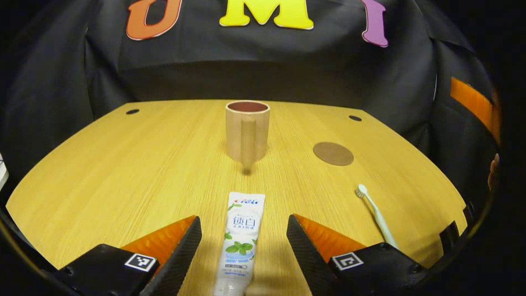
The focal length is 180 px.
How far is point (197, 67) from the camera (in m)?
0.54
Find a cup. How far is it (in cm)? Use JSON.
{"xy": [244, 146], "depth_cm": 25.4}
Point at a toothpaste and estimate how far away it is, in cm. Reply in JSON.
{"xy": [246, 203], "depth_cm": 21.1}
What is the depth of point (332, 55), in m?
0.48
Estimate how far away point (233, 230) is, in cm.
17.6
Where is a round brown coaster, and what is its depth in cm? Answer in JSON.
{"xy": [332, 152], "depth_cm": 32.9}
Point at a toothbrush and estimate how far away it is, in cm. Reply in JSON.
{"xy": [361, 191], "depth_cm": 22.3}
